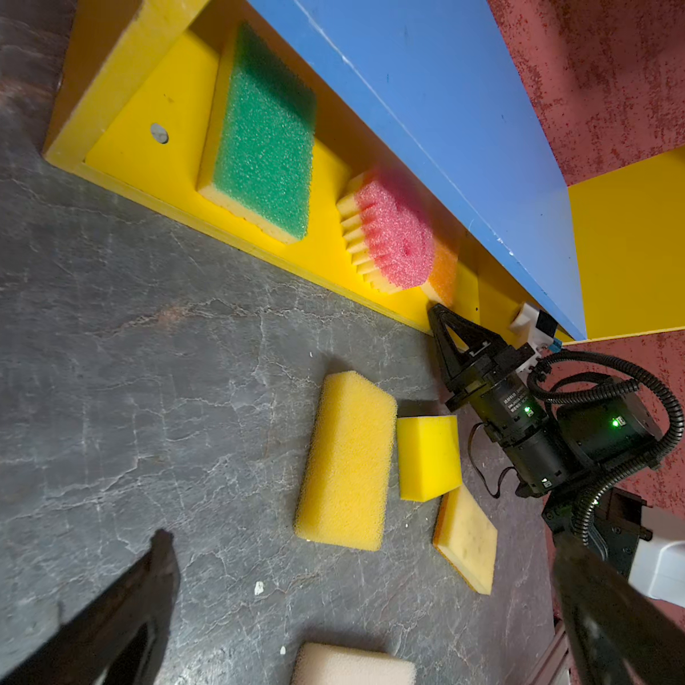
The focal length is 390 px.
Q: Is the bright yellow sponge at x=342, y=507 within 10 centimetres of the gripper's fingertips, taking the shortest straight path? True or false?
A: false
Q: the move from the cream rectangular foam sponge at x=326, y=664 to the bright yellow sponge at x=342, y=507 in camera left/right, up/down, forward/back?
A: right by 0.8 centimetres; up by 8.2 centimetres; forward by 2.4 centimetres
